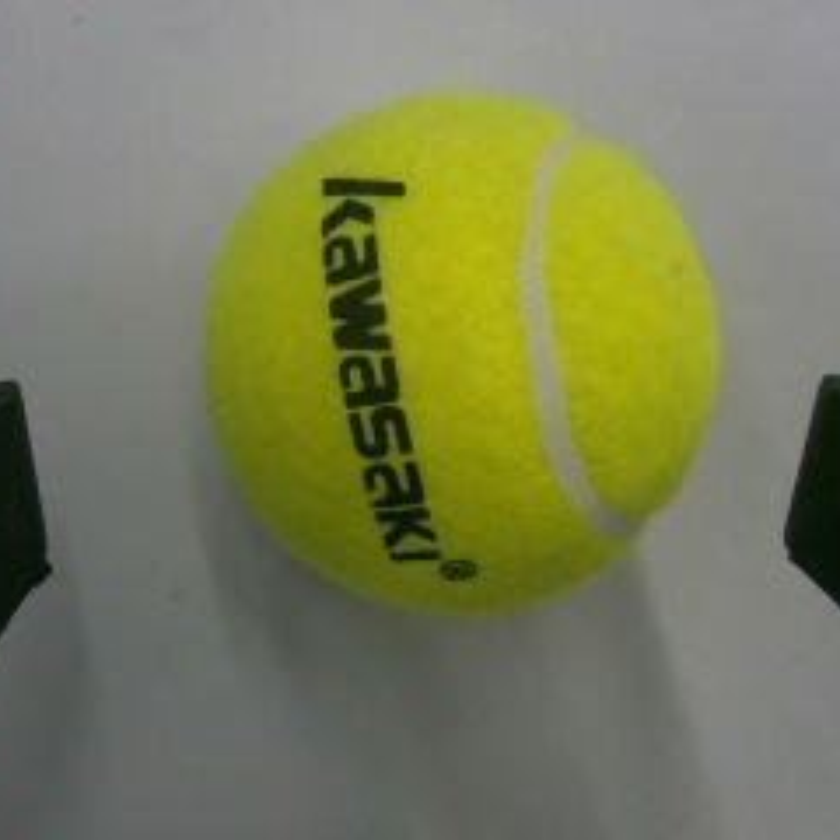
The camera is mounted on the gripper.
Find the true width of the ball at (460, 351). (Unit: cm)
~5.9 cm.
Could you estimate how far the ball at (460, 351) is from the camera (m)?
~0.075 m.
